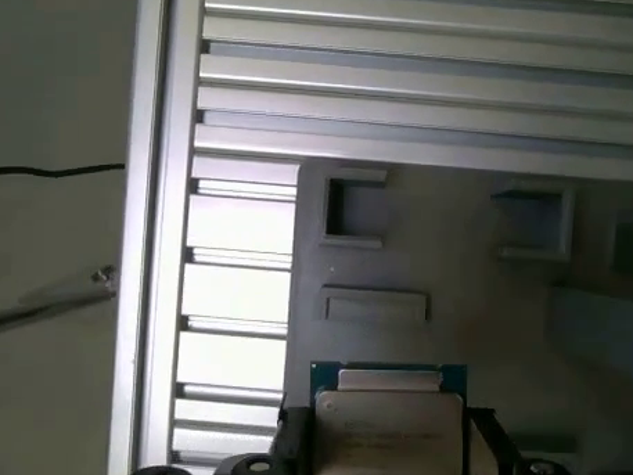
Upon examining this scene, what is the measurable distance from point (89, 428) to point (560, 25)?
1202mm

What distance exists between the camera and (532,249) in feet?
0.92

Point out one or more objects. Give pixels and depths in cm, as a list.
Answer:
- grey tray (455, 269): 30.4 cm
- cpu (388, 453): 15.3 cm

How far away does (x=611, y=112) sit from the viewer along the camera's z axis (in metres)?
0.31

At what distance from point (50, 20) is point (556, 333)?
125.2cm

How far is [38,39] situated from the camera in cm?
119.7

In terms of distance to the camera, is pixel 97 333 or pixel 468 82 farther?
pixel 97 333

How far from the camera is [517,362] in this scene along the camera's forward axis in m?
0.30

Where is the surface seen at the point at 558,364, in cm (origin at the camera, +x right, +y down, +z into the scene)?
(13.8, 7.2, 30.1)

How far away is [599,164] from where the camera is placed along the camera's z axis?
305mm

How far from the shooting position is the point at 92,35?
1192mm

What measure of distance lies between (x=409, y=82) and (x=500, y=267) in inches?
4.62

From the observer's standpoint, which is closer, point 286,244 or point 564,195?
point 564,195

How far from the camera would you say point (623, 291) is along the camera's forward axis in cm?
29.9

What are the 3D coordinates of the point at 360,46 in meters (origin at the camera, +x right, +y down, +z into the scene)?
(0.025, -0.109, 0.314)

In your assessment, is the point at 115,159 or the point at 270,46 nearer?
the point at 270,46

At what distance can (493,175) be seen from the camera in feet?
1.00

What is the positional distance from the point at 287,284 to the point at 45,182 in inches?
41.16
